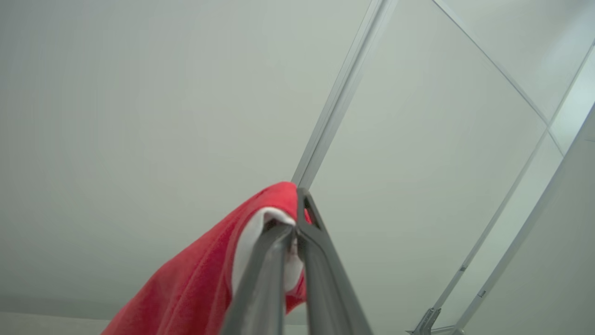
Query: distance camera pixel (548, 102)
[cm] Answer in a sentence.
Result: The distance between the lens and pixel (548, 102) is 87.7 cm.
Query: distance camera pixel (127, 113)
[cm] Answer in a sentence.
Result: The distance between the lens and pixel (127, 113) is 45.2 cm.
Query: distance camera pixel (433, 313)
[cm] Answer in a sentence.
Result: The distance between the lens and pixel (433, 313) is 113.0 cm.
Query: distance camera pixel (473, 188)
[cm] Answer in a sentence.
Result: The distance between the lens and pixel (473, 188) is 89.9 cm.
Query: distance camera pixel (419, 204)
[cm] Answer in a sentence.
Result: The distance between the lens and pixel (419, 204) is 82.9 cm.
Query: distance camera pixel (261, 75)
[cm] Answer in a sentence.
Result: The distance between the lens and pixel (261, 75) is 51.8 cm.
